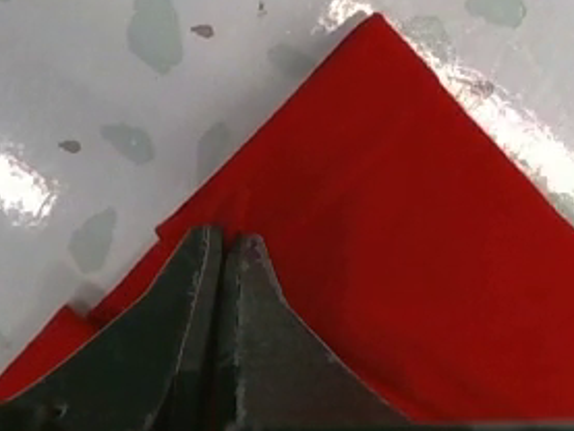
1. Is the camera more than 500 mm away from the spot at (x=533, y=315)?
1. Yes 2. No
2. No
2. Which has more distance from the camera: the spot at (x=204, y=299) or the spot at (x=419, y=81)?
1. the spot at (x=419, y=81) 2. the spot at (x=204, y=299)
1. the spot at (x=419, y=81)
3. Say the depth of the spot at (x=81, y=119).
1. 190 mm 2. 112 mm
1. 190 mm
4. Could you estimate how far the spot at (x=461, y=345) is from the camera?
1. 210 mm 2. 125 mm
1. 210 mm
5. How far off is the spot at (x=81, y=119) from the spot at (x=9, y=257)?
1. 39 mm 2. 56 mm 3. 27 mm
1. 39 mm
